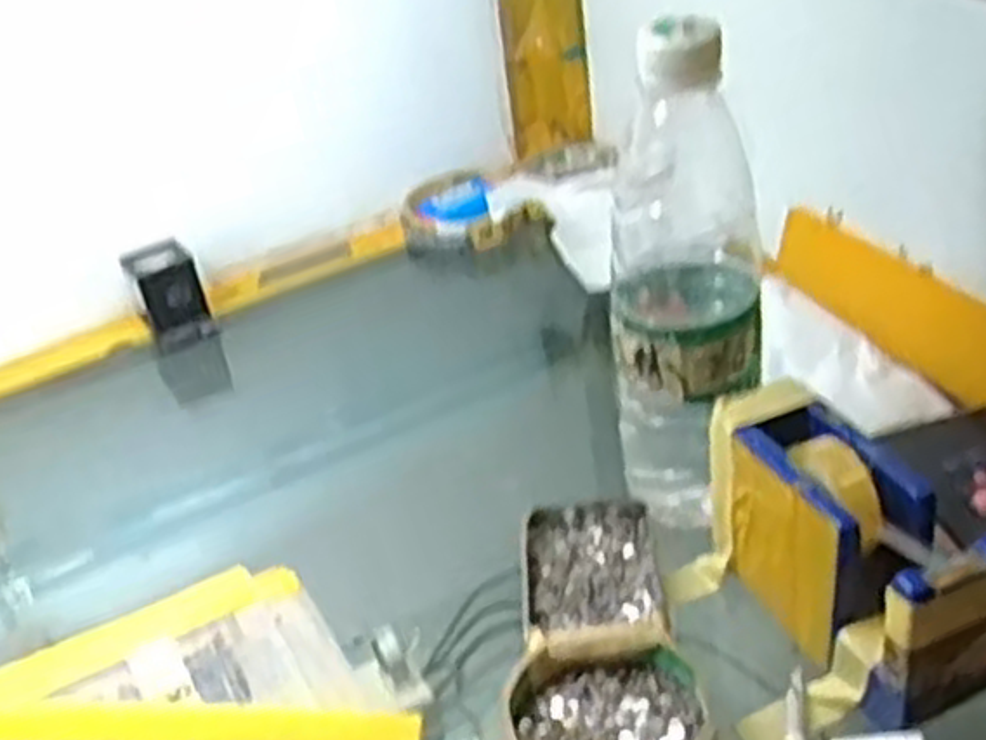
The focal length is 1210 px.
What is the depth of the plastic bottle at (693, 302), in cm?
52.2
